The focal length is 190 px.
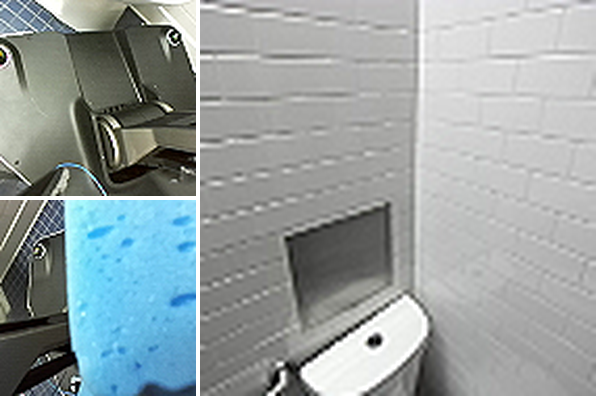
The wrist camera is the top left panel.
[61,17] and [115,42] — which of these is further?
[61,17]

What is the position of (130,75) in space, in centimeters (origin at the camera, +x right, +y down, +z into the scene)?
(9.7, -6.6, 57.3)

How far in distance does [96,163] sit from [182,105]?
0.34 m

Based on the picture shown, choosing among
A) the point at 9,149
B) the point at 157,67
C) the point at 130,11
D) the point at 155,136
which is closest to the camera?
the point at 155,136

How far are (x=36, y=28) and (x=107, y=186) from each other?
2.061ft

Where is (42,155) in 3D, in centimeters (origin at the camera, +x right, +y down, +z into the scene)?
(-11.9, 12.3, 39.2)

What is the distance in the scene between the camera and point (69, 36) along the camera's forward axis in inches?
21.79

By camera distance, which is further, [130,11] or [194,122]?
[130,11]

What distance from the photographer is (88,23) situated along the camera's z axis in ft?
2.52

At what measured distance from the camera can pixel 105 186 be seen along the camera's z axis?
420 millimetres

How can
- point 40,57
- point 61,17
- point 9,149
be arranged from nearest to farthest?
point 9,149, point 40,57, point 61,17

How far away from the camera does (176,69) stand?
611 mm

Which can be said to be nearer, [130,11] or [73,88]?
[73,88]

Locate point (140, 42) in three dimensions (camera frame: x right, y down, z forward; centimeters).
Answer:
(13.0, -16.9, 58.2)

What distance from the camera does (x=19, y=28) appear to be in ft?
2.32

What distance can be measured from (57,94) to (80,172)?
0.607 ft

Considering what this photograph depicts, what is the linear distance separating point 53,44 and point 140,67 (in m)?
0.26

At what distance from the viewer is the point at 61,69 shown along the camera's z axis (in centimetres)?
46.5

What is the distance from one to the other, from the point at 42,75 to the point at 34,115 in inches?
3.88

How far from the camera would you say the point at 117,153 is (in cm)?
37.3

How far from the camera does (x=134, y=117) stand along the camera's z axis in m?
0.42

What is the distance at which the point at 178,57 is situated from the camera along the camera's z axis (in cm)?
62.7

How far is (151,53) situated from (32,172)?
46.8cm
